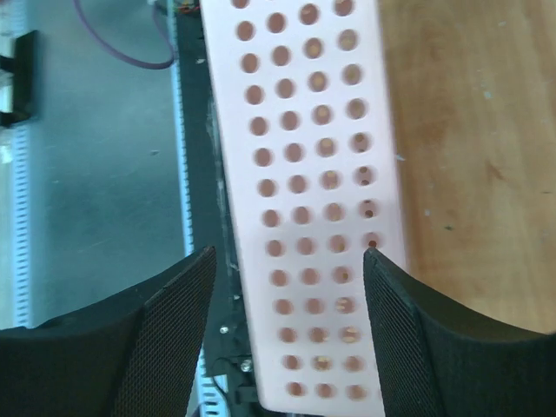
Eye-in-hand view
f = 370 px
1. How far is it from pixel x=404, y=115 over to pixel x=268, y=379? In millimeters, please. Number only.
294
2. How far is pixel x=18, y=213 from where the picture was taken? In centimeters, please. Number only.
67.1
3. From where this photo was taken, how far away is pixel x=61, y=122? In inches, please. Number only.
25.2
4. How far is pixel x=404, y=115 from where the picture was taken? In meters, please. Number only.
0.377
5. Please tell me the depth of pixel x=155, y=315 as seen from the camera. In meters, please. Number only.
0.091
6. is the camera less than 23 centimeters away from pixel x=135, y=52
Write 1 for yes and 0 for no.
0
